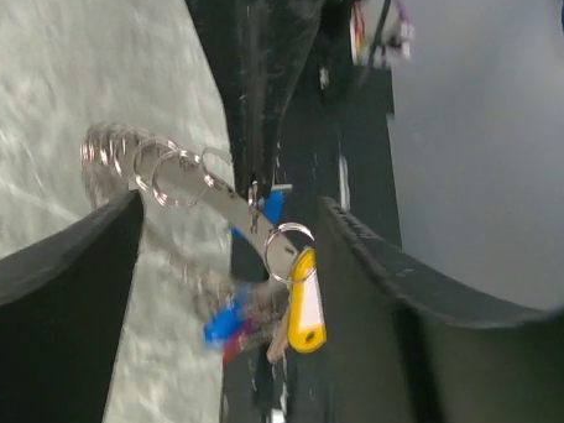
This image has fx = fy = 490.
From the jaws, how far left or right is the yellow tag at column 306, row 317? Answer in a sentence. The off-center distance of the yellow tag at column 306, row 317 from the gripper centerline is 1.2 inches right.
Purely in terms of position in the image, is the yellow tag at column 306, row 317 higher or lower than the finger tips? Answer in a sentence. In the image, the yellow tag at column 306, row 317 appears lower than the finger tips.
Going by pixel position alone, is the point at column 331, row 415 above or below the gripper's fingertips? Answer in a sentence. In the 2D image, the point at column 331, row 415 is below the gripper's fingertips.
